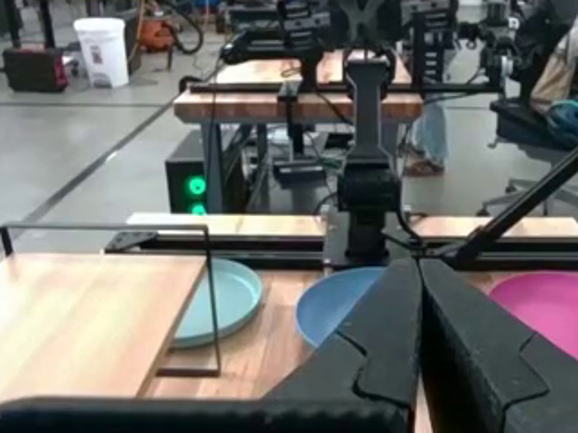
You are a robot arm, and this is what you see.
How far away does the spot at pixel 66,196 sit from the point where this was shot?
Answer: 10.6 ft
Give the depth of the spot at pixel 220,75 relative to the camera.
Answer: 6.8 ft
What's the camera-distance offset of the spot at pixel 98,71 beyond the spot at pixel 537,66?
Answer: 7.9 ft
From the camera, how far is the spot at pixel 305,263?
Answer: 2.8 ft
